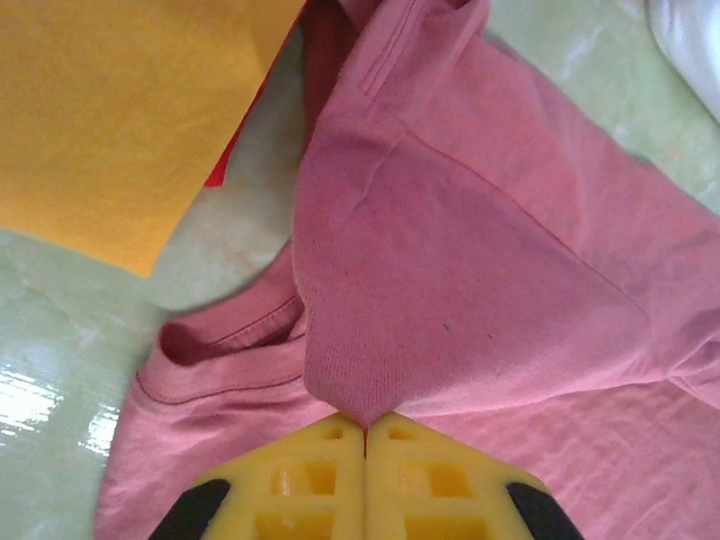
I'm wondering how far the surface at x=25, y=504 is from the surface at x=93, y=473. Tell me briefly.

The distance is about 1.0 in.

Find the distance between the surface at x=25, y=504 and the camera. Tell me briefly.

I'd estimate 7.0 in.

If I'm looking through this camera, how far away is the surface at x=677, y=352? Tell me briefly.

I'd say 11.6 in.

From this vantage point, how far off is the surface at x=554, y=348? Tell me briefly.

It's roughly 8.2 in from the lens.

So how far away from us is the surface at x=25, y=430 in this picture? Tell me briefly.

Approximately 6.9 in.

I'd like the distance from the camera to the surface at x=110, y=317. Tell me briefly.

Approximately 7.1 in.

